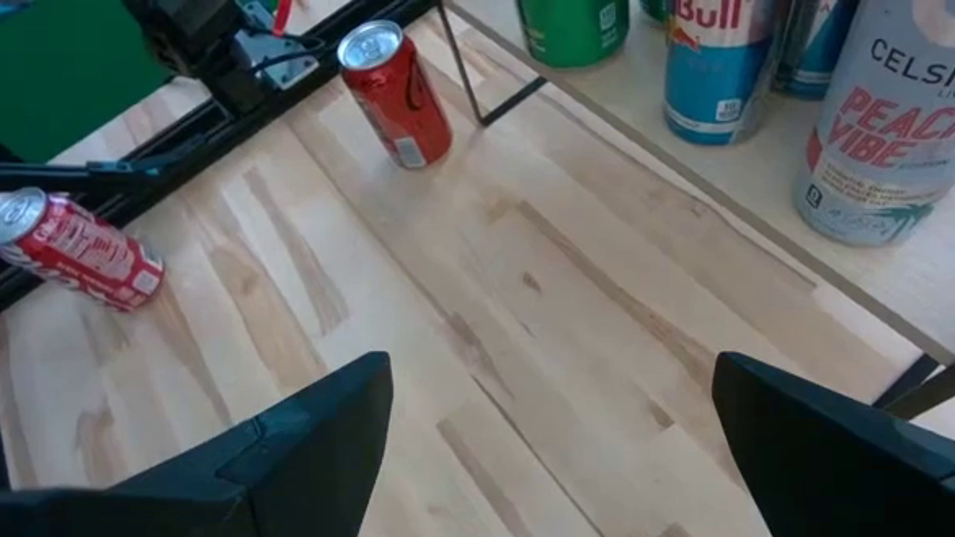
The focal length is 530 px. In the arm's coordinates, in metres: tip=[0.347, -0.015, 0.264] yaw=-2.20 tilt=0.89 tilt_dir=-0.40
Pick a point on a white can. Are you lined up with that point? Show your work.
White can: pixel (937, 71)
Where the gripper would land if lowered straight down: (648, 516)
Gap right in the image ≈ 0.108 m
Gap up in the image ≈ 0.096 m
Image right, in the arm's axes = (cos(yaw), sin(yaw)) = (cos(-2.20), sin(-2.20)) = (-0.589, -0.808)
Image up, in the arm's axes = (-sin(yaw), cos(yaw)) = (0.808, -0.589)
Move = gap right · image right + gap up · image up = 0.108 · (-0.589, -0.808) + 0.096 · (0.808, -0.589) = (0.014, -0.144) m
Goal = tip + move = (0.347, -0.015) + (0.014, -0.144) = (0.361, -0.159) m
Distance to move = √(0.014² + (-0.144)²) = 0.145 m
Lined up (within 0.02 m)? 0.145 ≥ 0.02, so no
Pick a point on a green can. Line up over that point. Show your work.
Green can: pixel (575, 30)
Where the gripper would land if lowered straight down: (648, 516)
Gap right in the image ≈ -0.003 m
Gap up in the image ≈ 0.230 m
Image right, in the arm's axes = (cos(yaw), sin(yaw)) = (cos(-2.20), sin(-2.20)) = (-0.589, -0.808)
Image up, in the arm's axes = (-sin(yaw), cos(yaw)) = (0.808, -0.589)
Move = gap right · image right + gap up · image up = -0.003 · (-0.589, -0.808) + 0.230 · (0.808, -0.589) = (0.188, -0.133) m
Goal = tip + move = (0.347, -0.015) + (0.188, -0.133) = (0.535, -0.148) m
Distance to move = √(0.188² + (-0.133)²) = 0.230 m
Lined up before the move (within 0.02 m)? 0.230 ≥ 0.02, so no
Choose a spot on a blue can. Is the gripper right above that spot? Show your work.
Blue can: pixel (800, 80)
Where the gripper would land if lowered straight down: (648, 516)
Gap right in the image ≈ 0.107 m
Gap up in the image ≈ 0.190 m
Image right, in the arm's axes = (cos(yaw), sin(yaw)) = (cos(-2.20), sin(-2.20)) = (-0.589, -0.808)
Image up, in the arm's axes = (-sin(yaw), cos(yaw)) = (0.808, -0.589)
Move = gap right · image right + gap up · image up = 0.107 · (-0.589, -0.808) + 0.190 · (0.808, -0.589) = (0.090, -0.198) m
Goal = tip + move = (0.347, -0.015) + (0.090, -0.198) = (0.437, -0.213) m
Distance to move = √(0.090² + (-0.198)²) = 0.217 m
Lined up (within 0.02 m)? 0.217 ≥ 0.02, so no
